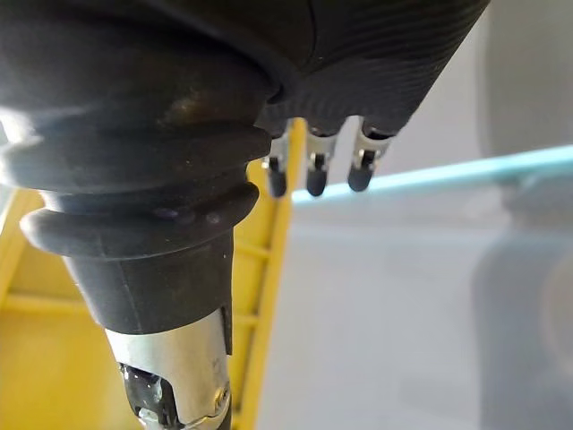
Of point (220, 349) and point (295, 76), nearest the camera position is point (295, 76).
Seen from the camera, of point (396, 82) and point (235, 151) the further one is point (396, 82).
The depth of point (335, 55) is 69 millimetres.
The distance between the camera and point (225, 216) comes out to 66 millimetres.
The distance from the camera to point (439, 50) is 72 millimetres.
Taking depth into account, point (235, 151) and point (225, 216) are 16 millimetres apart.
